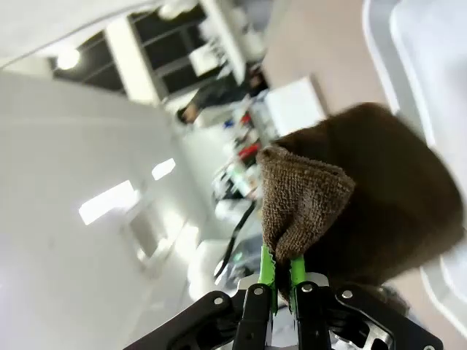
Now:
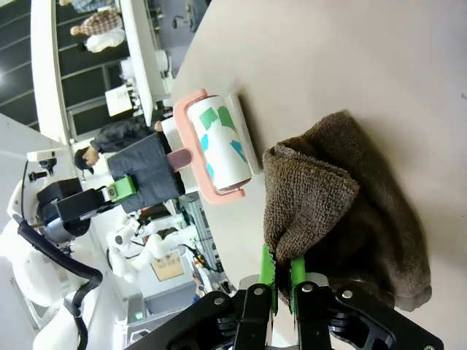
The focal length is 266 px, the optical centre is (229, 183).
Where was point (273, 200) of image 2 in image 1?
moved
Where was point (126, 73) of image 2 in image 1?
[206, 33]
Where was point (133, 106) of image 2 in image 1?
[218, 64]
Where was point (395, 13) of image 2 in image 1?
[365, 57]
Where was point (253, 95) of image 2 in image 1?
[318, 79]
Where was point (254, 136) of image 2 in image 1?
[321, 103]
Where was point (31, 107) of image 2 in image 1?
[116, 77]
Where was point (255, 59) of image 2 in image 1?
[316, 61]
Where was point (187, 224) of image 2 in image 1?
hidden
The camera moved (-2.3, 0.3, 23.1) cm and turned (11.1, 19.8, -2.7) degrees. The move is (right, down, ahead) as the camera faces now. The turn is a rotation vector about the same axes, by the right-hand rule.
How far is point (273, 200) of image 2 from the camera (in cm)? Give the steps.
Same point in image 1: it moved, so can't triangulate
Depth by eye ≈ 12.8 cm
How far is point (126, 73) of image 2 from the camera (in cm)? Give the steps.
Same point in image 1: (206, 33)
Lens distortion: too large to triangulate
Depth by eye ≈ 431.0 cm
